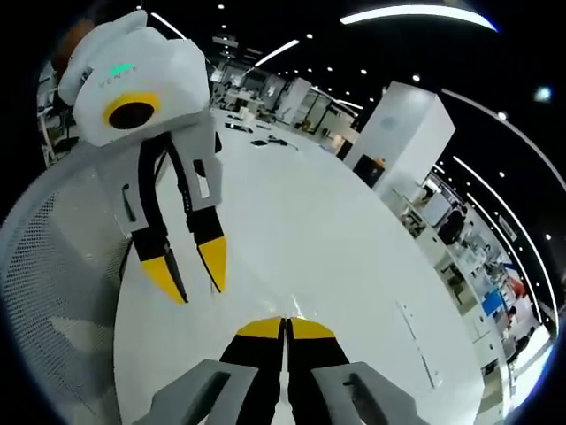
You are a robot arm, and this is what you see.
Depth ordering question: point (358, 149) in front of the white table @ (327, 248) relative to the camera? No.
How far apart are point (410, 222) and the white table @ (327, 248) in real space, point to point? About 357 centimetres, straight-line.
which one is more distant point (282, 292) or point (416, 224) Point (416, 224) is further away.
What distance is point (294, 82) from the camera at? I'd estimate 477 centimetres.
